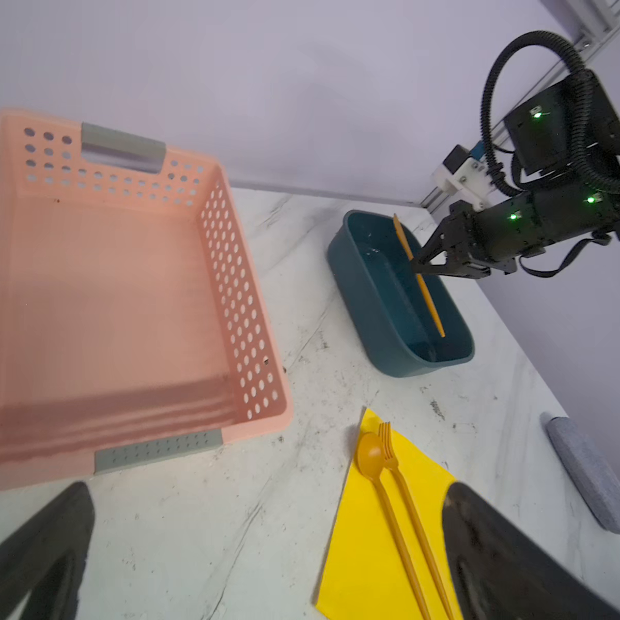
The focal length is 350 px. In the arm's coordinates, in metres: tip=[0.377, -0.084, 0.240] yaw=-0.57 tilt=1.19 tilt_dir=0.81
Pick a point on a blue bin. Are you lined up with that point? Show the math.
Blue bin: pixel (389, 321)
Where the gripper would land if lowered vertically: (134, 570)
Offset right in the image ≈ 0.238 m
Offset up in the image ≈ 0.235 m
Image right, in the arm's axes = (cos(yaw), sin(yaw)) = (cos(-0.57), sin(-0.57)) = (0.842, -0.540)
Image up, in the arm's axes = (-sin(yaw), cos(yaw)) = (0.540, 0.842)
Move = offset right * image right + offset up * image up = 0.238 * (0.842, -0.540) + 0.235 * (0.540, 0.842) = (0.327, 0.069) m
New position = tip + move = (0.377, -0.084) + (0.327, 0.069) = (0.704, -0.015) m
Length of the move = sqrt(0.327^2 + 0.069^2) = 0.334 m
Lined up (within 0.02 m)? 0.334 >= 0.02, so no
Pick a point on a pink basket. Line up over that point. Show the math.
Pink basket: pixel (120, 362)
Where the gripper would land if lowered vertically: (134, 570)
Offset right in the image ≈ -0.046 m
Offset up in the image ≈ 0.144 m
Image right, in the arm's axes = (cos(yaw), sin(yaw)) = (cos(-0.57), sin(-0.57)) = (0.842, -0.540)
Image up, in the arm's axes = (-sin(yaw), cos(yaw)) = (0.540, 0.842)
Move = offset right * image right + offset up * image up = -0.046 * (0.842, -0.540) + 0.144 * (0.540, 0.842) = (0.039, 0.146) m
New position = tip + move = (0.377, -0.084) + (0.039, 0.146) = (0.416, 0.062) m
Length of the move = sqrt(0.039^2 + 0.146^2) = 0.151 m
Lined up before moving (within 0.02 m)? 0.151 >= 0.02, so no
